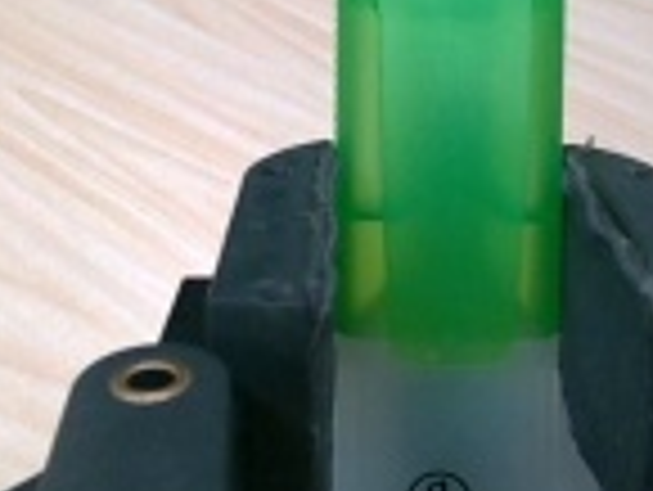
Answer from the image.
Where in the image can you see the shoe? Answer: Not found.
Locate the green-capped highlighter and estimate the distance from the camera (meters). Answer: (448, 299), 0.092 meters
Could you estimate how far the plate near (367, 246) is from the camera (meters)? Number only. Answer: Not in the image.
